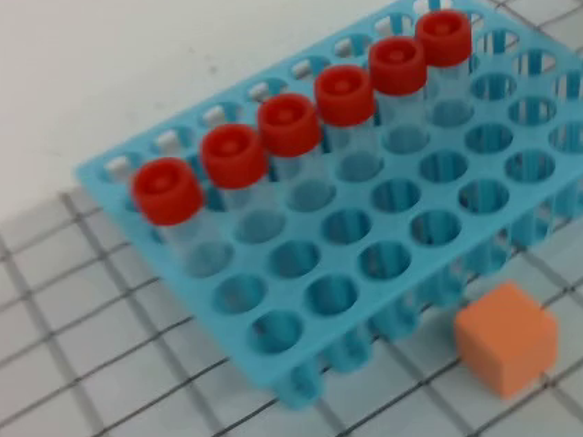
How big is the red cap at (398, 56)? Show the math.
Actual size ≈ 3.2 cm
Endpoints: (398, 36), (398, 95)
Size in pixels = 95 − 36 = 59 px
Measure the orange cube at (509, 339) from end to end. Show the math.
Actual size ≈ 4.7 cm
Endpoints: (478, 300), (537, 374)
Size in pixels = √((537 − 478)² + (374 − 300)²) = 95 px
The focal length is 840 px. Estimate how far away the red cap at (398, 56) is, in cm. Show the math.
Distance from the camera = focal length × actual size / size in pixels = 840 × 3.2 / 59 = 45.6 cm
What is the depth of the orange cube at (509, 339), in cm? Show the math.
Distance from the camera = focal length × actual size / size in pixels = 840 × 4.7 / 95 = 41.6 cm
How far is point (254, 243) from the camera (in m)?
0.426
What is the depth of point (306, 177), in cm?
42.2
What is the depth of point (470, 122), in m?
0.473
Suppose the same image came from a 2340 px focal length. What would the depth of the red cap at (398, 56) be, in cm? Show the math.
Distance from the camera = focal length × actual size / size in pixels = 2340 × 3.2 / 59 = 126.9 cm
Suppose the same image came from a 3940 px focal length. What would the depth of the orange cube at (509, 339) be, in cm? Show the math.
Distance from the camera = focal length × actual size / size in pixels = 3940 × 4.7 / 95 = 194.9 cm
